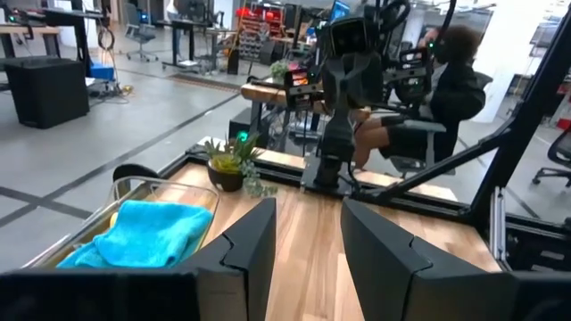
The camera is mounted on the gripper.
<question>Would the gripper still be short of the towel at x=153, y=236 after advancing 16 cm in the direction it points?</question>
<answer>Yes.</answer>
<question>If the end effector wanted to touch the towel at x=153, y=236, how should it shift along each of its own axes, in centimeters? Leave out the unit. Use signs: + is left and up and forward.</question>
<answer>[19.9, -18.1, 24.9]</answer>
